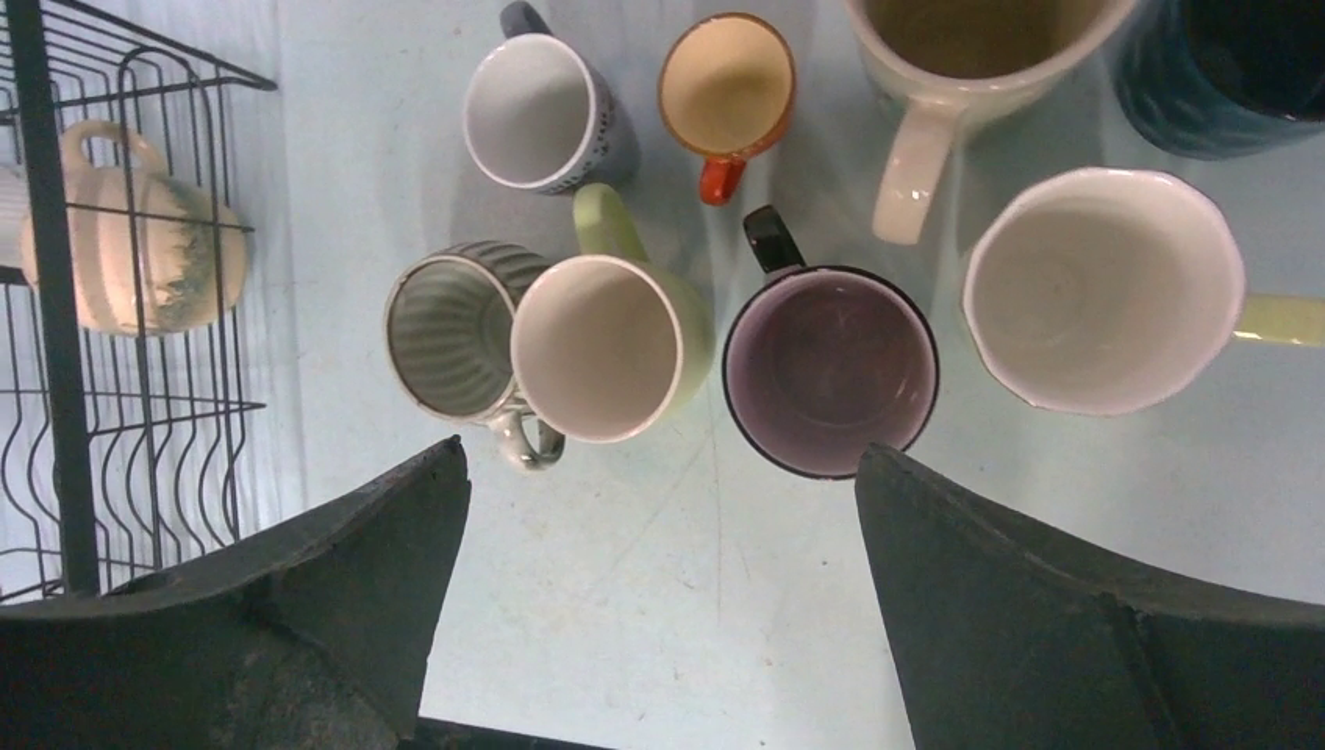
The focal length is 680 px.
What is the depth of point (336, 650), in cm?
8.9
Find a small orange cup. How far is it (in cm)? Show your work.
Location: (728, 69)
Edges: (668, 56), (773, 142)
Span in pixels = √((773 - 668)² + (142 - 56)²) = 136 px
Actual span ≈ 6.6 cm
Depth = focal length × actual span / span in pixels = 680 × 6.6 / 136 = 33.0 cm
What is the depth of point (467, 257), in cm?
33.6
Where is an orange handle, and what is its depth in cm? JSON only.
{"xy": [719, 178], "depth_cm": 31.9}
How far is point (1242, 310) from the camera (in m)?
0.22
